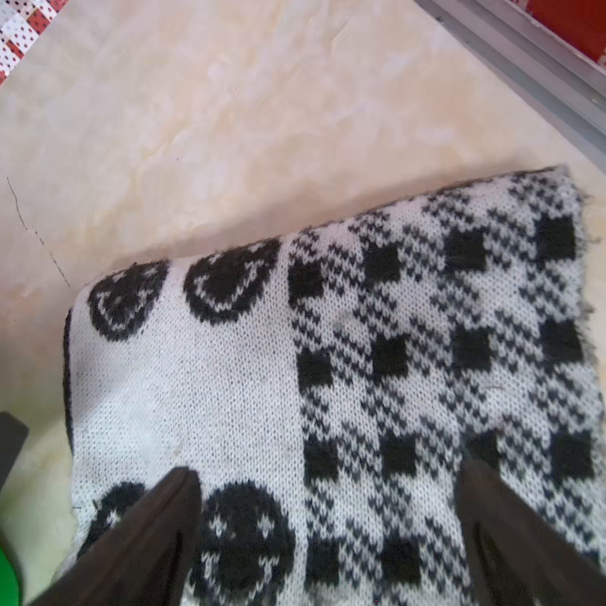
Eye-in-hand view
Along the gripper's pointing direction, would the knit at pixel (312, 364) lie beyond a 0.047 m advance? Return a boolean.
True

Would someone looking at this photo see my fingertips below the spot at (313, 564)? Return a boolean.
False

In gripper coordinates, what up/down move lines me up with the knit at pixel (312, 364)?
0.023 m down

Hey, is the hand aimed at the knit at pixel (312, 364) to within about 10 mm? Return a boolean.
False

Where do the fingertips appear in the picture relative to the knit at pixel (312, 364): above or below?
Below

